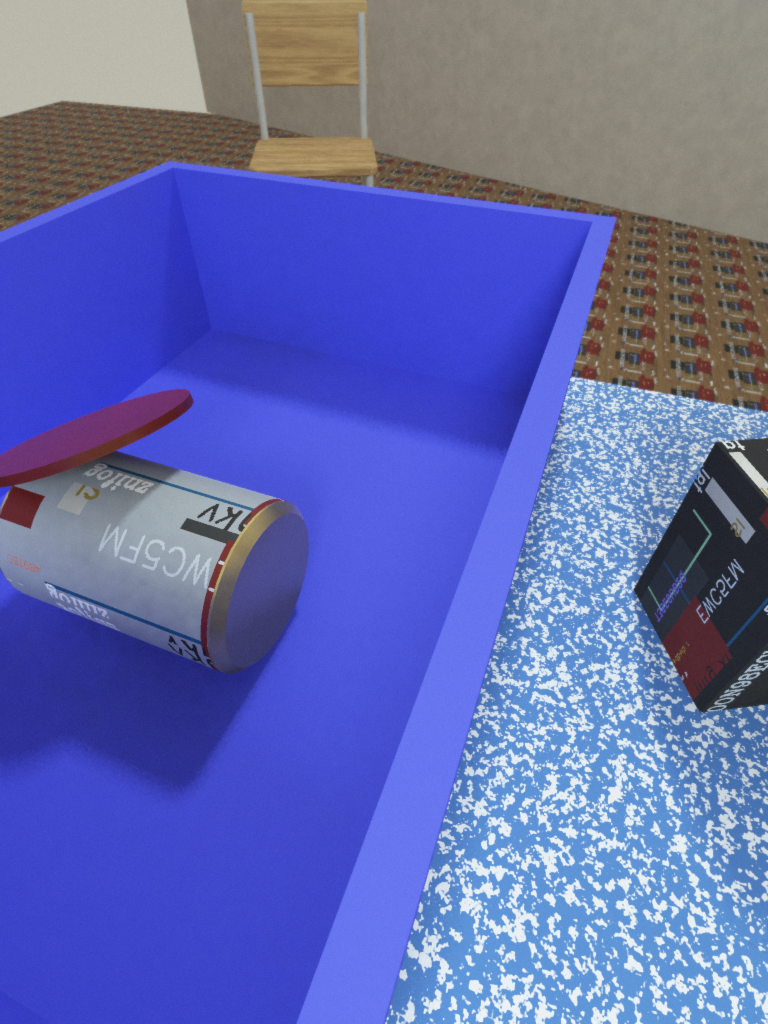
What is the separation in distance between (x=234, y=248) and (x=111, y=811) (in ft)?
1.175

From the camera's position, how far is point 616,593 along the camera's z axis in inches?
10.86

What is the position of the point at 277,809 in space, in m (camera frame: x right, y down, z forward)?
(-0.040, 0.111, 0.204)

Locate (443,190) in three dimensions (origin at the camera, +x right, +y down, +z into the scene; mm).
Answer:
(340, -1839, 3142)

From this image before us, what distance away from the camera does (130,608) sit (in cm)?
20.6

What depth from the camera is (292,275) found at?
1.294 ft

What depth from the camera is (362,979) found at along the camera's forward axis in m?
0.082

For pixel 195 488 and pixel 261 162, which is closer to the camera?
pixel 195 488

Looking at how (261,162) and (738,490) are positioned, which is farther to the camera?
(261,162)

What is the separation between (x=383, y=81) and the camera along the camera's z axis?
11.193 ft

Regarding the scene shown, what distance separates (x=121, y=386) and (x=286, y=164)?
1.861 metres

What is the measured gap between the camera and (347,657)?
0.248 meters

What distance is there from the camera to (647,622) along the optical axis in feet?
0.867

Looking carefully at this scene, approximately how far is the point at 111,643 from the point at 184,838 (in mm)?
95

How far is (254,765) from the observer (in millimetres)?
215

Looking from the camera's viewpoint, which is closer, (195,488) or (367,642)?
(195,488)

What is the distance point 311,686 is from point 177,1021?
0.111 metres
